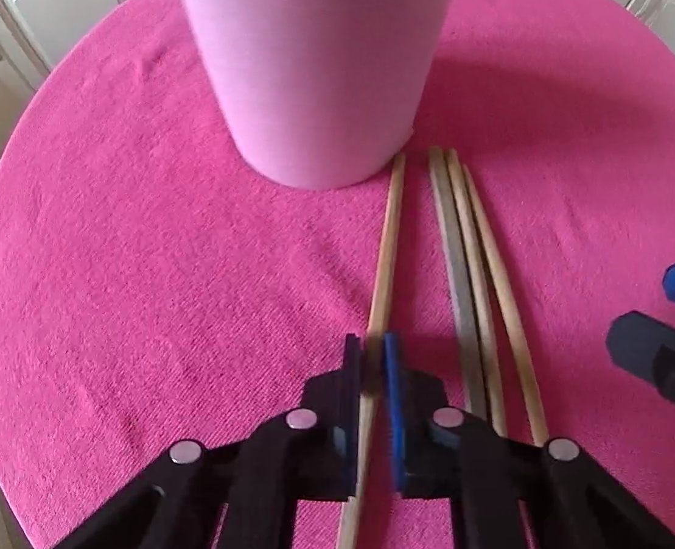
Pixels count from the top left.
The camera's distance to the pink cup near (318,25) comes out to 2.7 inches.
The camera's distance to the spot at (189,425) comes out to 4.8 inches.
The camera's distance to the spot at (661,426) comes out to 4.6 inches.
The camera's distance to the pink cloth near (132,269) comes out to 5.3 inches.
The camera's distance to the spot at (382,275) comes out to 5.2 inches.
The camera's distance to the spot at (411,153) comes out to 5.8 inches.
